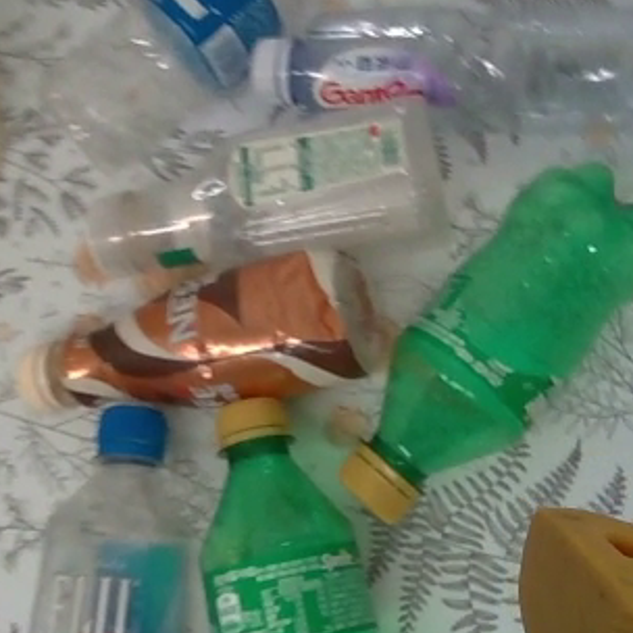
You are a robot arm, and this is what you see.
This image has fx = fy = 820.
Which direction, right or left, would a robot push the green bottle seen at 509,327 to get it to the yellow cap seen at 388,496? Left
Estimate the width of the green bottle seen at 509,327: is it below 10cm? Yes
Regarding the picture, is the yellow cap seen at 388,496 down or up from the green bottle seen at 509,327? Down
